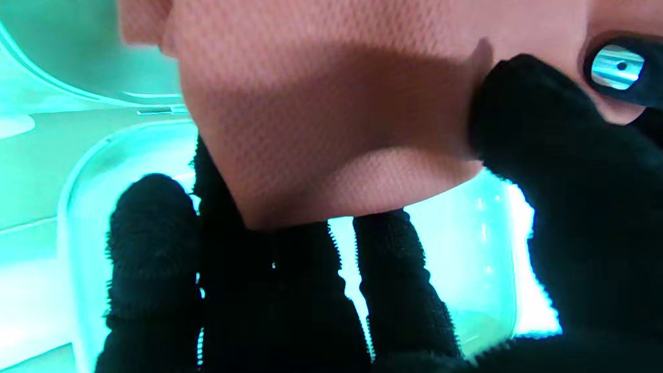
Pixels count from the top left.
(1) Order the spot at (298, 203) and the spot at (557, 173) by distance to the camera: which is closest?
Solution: spot at (557, 173)
